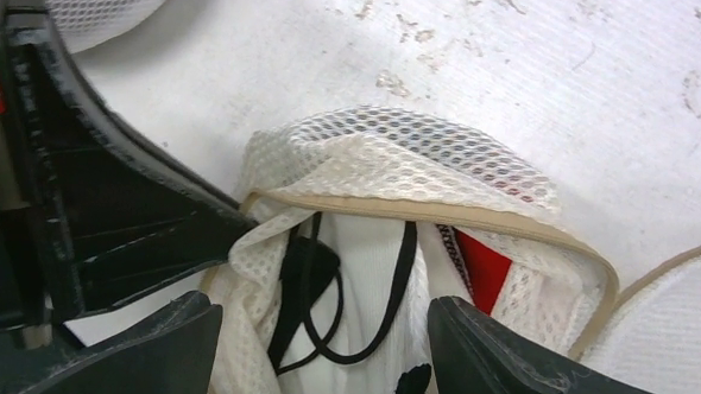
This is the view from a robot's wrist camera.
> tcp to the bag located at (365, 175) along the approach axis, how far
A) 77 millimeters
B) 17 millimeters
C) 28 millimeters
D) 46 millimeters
D
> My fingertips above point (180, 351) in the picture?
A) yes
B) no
A
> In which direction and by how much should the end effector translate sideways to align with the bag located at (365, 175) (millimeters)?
Right: 15 millimeters
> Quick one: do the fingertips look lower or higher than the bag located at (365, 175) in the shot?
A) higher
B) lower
B
